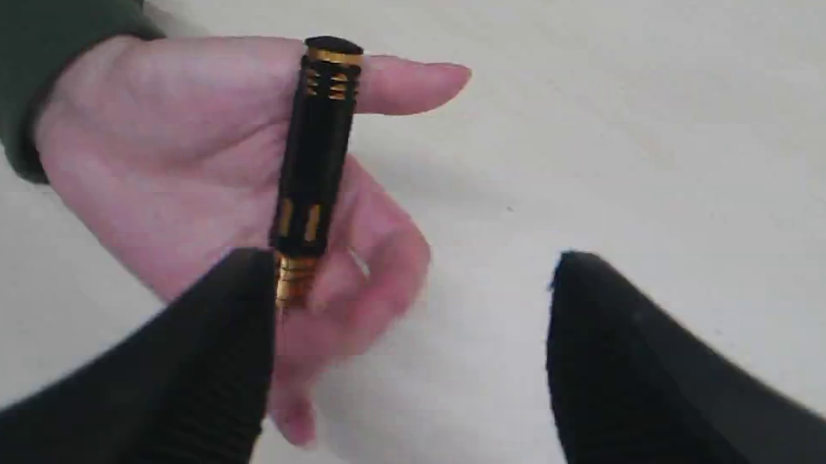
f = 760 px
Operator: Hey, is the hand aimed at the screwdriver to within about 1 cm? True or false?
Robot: False.
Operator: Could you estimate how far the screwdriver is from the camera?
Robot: 20.5 cm.
